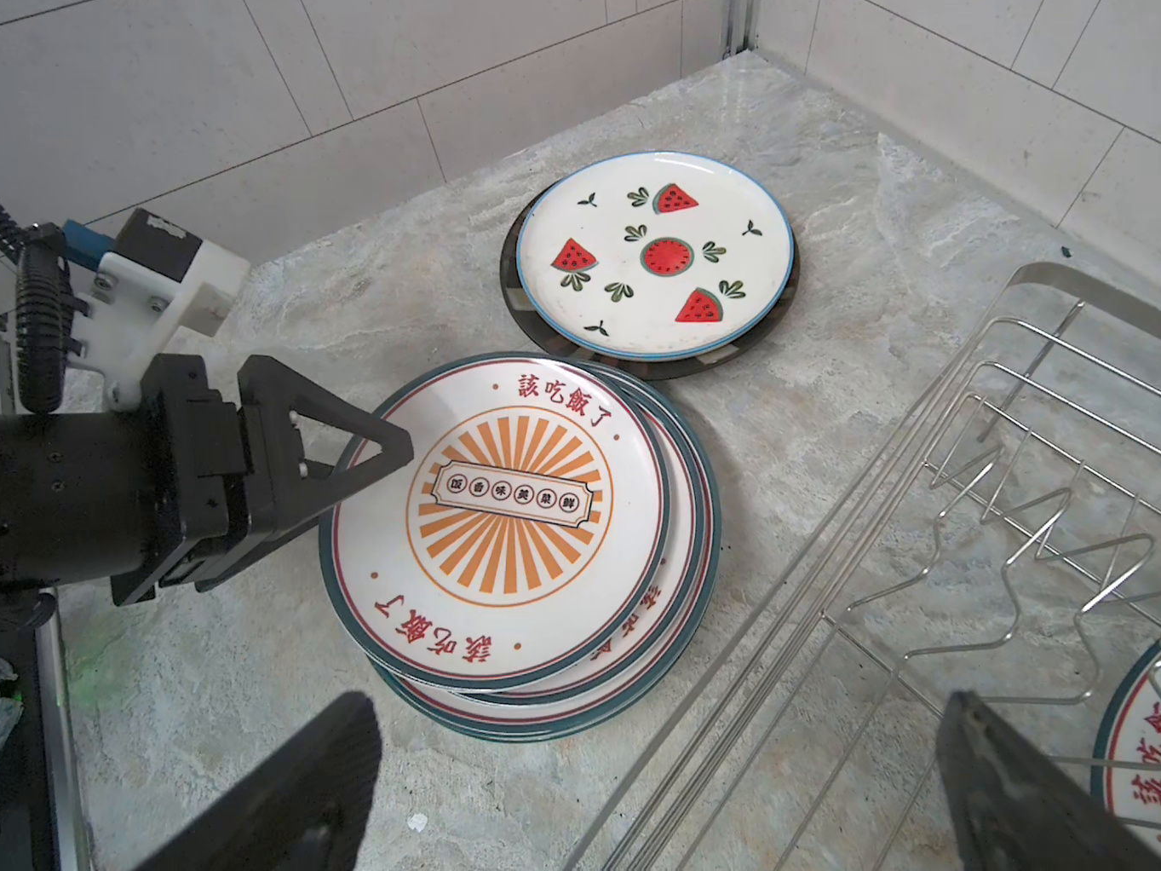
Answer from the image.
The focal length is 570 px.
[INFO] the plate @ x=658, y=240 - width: 206 mm.
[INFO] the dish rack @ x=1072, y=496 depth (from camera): 346 mm.
